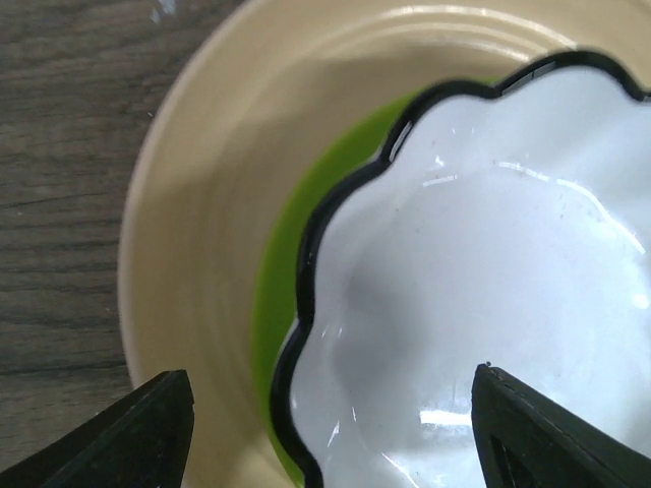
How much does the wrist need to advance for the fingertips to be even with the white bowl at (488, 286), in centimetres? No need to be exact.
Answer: 4
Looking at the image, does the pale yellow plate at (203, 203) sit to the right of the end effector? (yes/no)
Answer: no
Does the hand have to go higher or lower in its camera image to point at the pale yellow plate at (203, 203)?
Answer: up
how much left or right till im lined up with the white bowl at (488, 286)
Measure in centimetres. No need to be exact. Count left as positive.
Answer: -5
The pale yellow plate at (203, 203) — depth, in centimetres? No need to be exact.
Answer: 11
